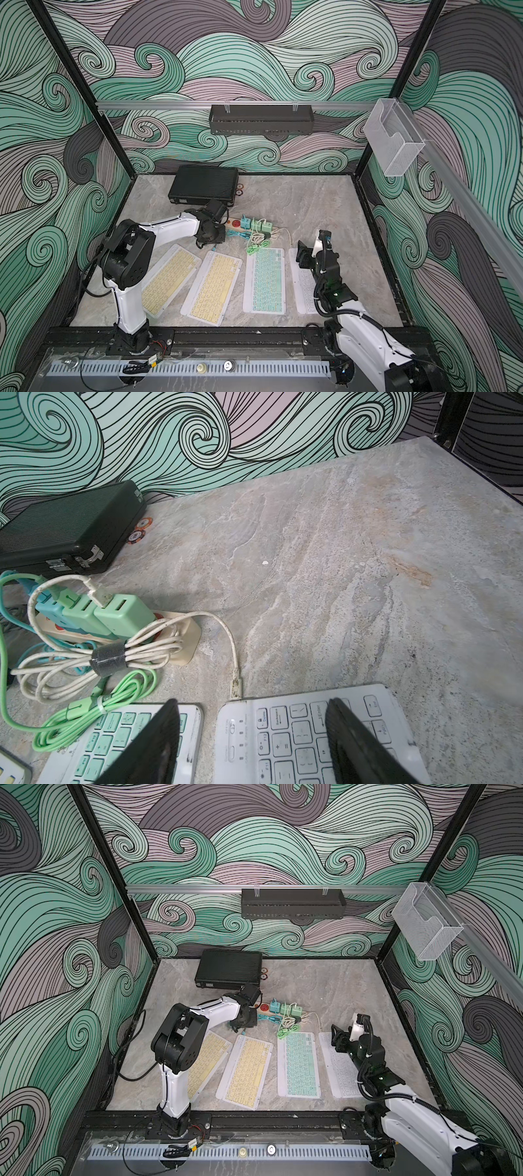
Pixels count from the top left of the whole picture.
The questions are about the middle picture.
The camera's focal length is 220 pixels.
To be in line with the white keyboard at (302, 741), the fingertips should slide 42 mm to the right.
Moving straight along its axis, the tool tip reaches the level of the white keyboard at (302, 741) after 43 mm.
